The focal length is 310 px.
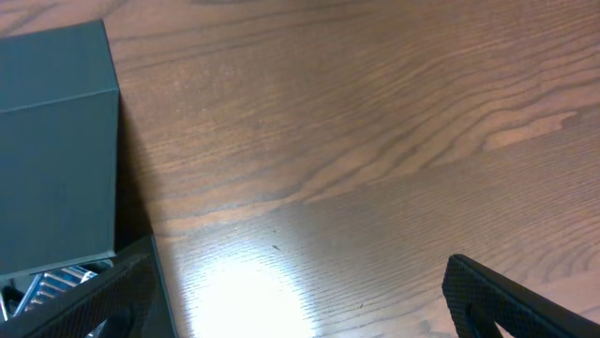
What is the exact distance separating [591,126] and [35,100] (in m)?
0.64

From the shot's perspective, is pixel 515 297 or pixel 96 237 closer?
pixel 515 297

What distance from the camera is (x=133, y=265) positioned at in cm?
8.3

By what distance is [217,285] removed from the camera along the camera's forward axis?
35.5 centimetres

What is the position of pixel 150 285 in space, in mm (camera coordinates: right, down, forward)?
(-46, 37, 94)

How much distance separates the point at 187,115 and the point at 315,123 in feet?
0.47

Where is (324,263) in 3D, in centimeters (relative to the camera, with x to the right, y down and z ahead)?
(3.3, 11.3, 36.0)

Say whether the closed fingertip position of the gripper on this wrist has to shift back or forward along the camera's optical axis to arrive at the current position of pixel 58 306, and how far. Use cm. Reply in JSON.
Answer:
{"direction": "back", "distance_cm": 3.4}

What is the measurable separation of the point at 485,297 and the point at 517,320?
1.0cm

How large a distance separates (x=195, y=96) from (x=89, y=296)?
30.4 cm

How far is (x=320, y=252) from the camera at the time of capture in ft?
1.18

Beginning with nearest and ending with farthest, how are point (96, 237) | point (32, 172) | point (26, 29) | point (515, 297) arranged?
point (515, 297), point (96, 237), point (32, 172), point (26, 29)

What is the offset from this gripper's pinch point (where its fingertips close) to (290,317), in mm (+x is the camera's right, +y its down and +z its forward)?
(-8, 144, 267)

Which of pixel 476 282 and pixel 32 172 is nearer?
pixel 476 282

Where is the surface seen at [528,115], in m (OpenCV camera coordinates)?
(0.277, -0.062, 0.361)

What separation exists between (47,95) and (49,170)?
3.65 inches

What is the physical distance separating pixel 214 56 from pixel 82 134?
159mm

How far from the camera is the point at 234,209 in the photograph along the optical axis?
0.35 metres

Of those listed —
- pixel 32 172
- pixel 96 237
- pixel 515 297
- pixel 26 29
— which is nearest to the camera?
pixel 515 297

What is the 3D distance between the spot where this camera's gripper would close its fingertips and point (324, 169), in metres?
0.26

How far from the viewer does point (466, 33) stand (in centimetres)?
35.2

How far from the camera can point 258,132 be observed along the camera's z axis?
348 mm

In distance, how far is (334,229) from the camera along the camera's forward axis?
358 millimetres

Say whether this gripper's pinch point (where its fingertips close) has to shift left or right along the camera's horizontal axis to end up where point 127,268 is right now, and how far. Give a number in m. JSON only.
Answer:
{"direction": "left", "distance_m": 0.045}

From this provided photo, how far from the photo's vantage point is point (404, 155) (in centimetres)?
35.7

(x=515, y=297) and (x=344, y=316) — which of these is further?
(x=344, y=316)

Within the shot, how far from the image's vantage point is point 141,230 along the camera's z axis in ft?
1.14
